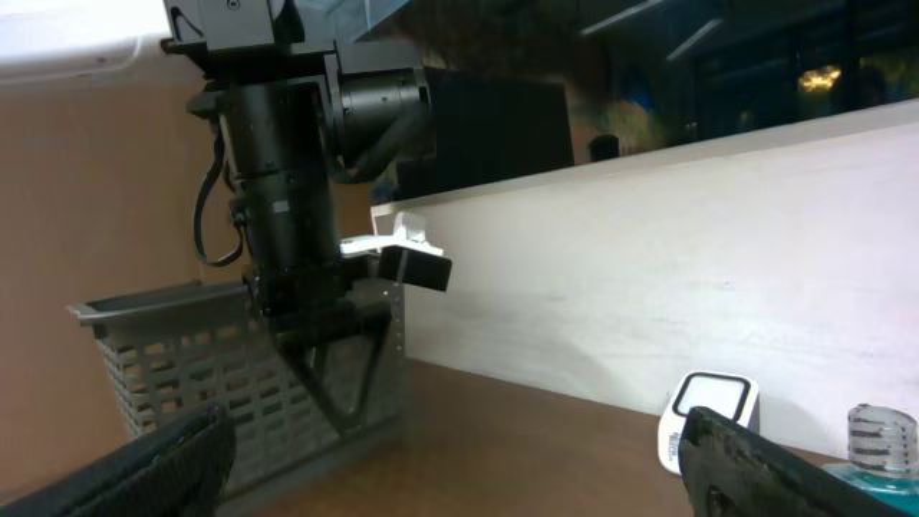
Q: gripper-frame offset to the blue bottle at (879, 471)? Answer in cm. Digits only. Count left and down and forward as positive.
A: (-26.0, 16.7, 13.5)
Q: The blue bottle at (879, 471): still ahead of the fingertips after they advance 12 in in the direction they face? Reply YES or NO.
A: NO.
